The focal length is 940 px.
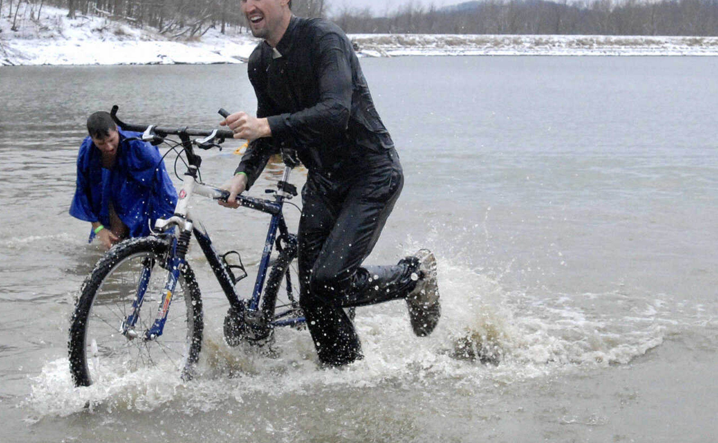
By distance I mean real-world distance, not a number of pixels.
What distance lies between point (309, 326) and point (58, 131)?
590 inches

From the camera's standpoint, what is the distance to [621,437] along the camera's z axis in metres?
4.60

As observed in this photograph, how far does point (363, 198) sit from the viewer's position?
15.8ft

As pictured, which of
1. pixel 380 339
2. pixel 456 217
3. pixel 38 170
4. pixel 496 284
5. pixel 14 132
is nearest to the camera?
pixel 380 339

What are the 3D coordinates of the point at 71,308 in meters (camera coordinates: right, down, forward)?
(-2.03, 0.62, 6.60)

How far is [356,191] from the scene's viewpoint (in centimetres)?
485

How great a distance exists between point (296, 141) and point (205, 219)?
573cm

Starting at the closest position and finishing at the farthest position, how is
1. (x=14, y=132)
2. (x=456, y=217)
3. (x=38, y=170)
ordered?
1. (x=456, y=217)
2. (x=38, y=170)
3. (x=14, y=132)

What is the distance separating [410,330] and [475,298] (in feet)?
1.79

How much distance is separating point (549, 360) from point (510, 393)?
66cm

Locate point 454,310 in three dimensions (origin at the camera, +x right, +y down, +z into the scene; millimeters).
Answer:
(615, 574, 6110)

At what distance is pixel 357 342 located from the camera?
5.25 metres

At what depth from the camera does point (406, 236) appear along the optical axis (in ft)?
31.0

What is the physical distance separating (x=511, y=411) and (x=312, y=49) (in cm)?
209

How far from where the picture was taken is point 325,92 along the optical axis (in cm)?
445

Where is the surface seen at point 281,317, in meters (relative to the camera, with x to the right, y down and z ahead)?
(-0.44, 0.54, 5.35)

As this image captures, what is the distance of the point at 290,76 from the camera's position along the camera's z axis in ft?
15.6

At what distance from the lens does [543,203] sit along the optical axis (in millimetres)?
11428

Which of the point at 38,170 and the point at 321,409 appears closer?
the point at 321,409

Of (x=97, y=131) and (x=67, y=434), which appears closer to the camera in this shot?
(x=67, y=434)

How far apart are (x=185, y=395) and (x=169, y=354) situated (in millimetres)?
251

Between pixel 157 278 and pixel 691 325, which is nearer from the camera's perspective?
pixel 157 278

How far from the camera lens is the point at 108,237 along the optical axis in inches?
289
